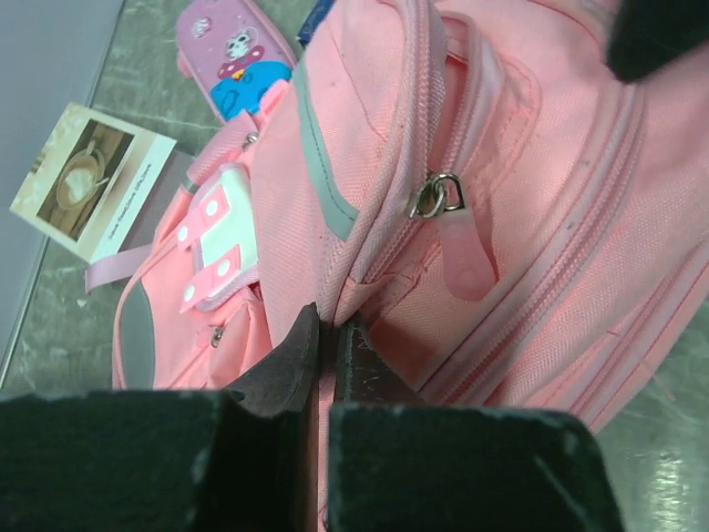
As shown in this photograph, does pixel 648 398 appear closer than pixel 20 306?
Yes

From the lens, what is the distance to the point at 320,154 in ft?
0.447

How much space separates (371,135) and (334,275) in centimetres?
4.1

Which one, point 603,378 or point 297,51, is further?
point 297,51

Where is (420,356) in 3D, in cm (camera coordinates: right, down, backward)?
(2.2, 2.9, -14.3)

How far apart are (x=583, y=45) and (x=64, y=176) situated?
55.9 cm

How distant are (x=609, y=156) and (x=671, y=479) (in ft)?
0.804

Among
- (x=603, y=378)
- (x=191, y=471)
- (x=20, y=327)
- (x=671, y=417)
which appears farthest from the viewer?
(x=20, y=327)

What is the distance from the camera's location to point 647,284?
0.414ft

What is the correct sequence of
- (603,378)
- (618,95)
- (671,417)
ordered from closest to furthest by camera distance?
(618,95), (603,378), (671,417)

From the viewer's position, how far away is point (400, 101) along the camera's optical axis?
118 millimetres

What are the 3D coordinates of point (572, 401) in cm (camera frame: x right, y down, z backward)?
(7.8, 4.7, -15.3)

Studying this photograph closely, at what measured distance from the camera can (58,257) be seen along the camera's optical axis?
544 millimetres

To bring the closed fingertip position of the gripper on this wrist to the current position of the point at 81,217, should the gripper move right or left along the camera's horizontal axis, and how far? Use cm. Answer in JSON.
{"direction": "left", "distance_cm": 29.5}

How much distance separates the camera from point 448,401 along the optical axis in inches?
5.65

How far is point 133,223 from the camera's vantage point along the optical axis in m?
0.444

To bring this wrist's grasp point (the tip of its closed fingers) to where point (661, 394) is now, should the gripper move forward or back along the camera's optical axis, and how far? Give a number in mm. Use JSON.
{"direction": "forward", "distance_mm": 123}

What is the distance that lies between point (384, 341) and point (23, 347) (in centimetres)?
56.7

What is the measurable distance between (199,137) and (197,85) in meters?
0.078

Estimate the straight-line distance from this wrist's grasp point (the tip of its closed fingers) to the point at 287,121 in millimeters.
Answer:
74

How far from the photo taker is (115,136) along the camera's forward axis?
1.609 ft

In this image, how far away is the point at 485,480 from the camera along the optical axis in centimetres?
3.1

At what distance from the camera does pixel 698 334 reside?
0.273m

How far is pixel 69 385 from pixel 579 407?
51.7cm

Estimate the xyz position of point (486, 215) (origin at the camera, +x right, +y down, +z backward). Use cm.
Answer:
(4.1, -1.6, -13.3)

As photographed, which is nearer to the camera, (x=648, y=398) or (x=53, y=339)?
(x=648, y=398)

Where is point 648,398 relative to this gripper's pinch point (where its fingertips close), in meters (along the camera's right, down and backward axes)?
(0.195, 0.065, -0.125)
